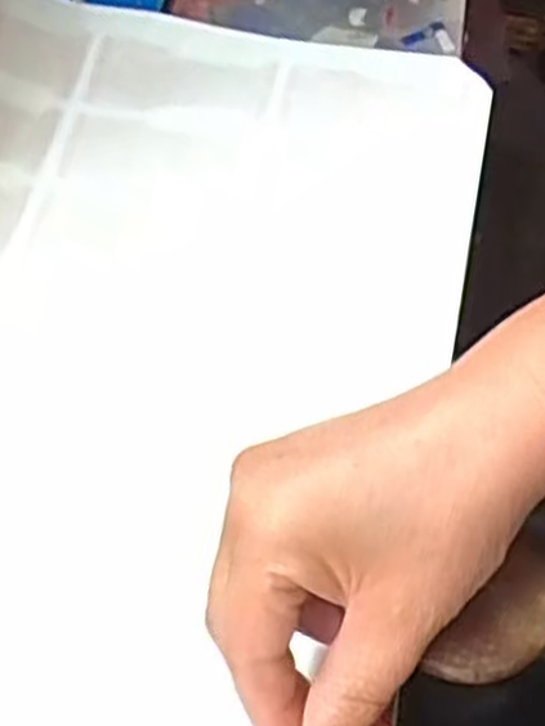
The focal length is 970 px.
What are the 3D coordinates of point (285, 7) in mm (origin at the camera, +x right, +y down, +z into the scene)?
(8, -191, 523)

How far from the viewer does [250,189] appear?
1.533 feet

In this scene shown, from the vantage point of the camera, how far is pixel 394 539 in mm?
267

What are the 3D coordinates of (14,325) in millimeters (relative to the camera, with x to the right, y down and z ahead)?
(-113, -17, 446)

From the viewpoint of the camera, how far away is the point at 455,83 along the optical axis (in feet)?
1.561

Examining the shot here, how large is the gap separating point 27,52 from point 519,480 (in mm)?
363

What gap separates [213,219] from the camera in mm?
464

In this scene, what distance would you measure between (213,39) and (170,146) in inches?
2.82

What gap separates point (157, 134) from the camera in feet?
1.602

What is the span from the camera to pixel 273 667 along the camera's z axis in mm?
280

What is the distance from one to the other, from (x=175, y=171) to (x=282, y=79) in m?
0.076

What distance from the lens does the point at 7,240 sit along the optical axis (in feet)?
1.541

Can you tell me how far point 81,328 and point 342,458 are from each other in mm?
203

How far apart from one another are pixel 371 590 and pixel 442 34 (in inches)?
13.15

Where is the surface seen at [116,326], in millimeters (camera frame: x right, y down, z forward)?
(-68, -16, 441)

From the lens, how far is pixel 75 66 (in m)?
0.513

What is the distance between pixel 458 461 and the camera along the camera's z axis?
0.268 m

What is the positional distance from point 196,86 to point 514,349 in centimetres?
27.5
